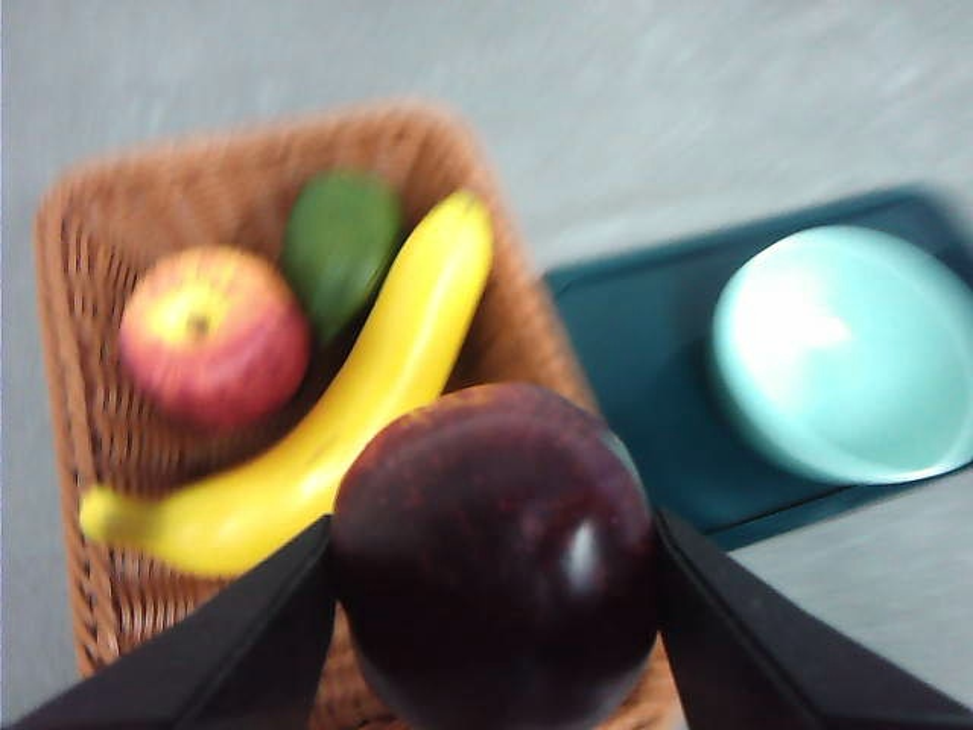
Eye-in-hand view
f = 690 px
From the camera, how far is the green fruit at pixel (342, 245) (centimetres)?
29.6 cm.
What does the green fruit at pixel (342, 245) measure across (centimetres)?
4.7 cm.
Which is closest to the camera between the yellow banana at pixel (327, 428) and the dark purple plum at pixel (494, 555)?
The dark purple plum.
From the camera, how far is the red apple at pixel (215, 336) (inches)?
10.4 in.
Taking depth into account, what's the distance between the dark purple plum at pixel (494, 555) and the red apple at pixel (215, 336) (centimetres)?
20.4 cm.
